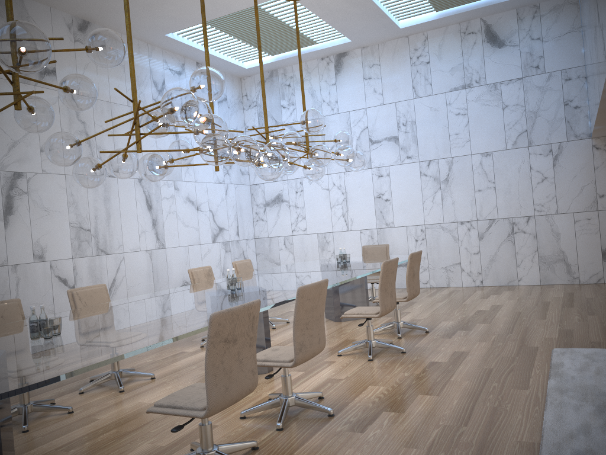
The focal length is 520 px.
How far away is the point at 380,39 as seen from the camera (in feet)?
34.2

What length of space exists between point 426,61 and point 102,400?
8.42 meters

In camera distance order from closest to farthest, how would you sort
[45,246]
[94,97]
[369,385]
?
[94,97]
[369,385]
[45,246]

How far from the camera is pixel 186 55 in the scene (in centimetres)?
1041

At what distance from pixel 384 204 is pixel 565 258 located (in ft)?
11.3

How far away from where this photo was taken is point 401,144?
10533mm

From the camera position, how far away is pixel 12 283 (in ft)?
22.8

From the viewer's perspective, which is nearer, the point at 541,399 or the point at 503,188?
the point at 541,399

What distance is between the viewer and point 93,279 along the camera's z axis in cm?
811

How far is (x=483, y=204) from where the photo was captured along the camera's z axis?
32.3 ft

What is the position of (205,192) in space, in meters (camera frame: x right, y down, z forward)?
(-1.99, -0.72, 10.74)

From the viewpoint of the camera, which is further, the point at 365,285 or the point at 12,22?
the point at 365,285

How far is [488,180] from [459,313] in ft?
11.0

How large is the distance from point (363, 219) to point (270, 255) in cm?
242

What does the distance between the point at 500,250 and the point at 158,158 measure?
23.0 ft

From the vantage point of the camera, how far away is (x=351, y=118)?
11010 mm

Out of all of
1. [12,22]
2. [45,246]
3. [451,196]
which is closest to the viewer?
[12,22]

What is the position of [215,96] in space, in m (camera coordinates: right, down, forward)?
(-0.70, -1.06, 4.23)

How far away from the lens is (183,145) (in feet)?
18.4

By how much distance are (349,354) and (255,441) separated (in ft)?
7.86

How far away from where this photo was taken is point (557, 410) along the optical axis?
140 inches

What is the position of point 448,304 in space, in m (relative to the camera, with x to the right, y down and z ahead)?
(2.30, 1.21, 8.30)
